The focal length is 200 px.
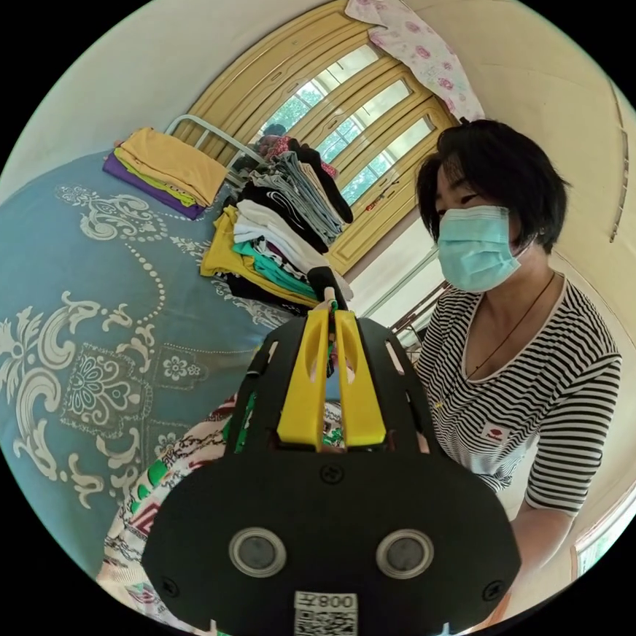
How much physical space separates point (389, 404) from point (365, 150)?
5.660 ft

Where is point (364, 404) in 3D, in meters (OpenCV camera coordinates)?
(0.017, 0.032, 0.070)

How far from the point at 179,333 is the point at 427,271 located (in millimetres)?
2349

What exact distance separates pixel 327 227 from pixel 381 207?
3.666 feet

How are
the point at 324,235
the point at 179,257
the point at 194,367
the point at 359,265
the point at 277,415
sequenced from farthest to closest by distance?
the point at 359,265
the point at 324,235
the point at 179,257
the point at 194,367
the point at 277,415

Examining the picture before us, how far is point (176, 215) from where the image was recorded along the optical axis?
49.0 centimetres

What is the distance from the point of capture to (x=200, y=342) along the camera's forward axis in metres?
0.326

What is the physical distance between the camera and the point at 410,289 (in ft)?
7.298

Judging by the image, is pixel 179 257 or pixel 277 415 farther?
pixel 179 257

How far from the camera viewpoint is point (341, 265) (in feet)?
6.717

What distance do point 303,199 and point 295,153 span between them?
0.577 ft

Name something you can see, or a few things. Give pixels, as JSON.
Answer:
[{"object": "patterned t-shirt", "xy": [161, 484]}, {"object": "blue bedspread", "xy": [88, 313]}]

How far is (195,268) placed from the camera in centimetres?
42.3

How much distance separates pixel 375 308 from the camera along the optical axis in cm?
245.1

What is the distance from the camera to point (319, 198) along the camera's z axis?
0.700 meters

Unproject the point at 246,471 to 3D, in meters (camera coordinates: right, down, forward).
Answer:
(-0.021, 0.044, 0.047)

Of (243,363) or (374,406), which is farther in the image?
(243,363)

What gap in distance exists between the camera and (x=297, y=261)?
19.72 inches
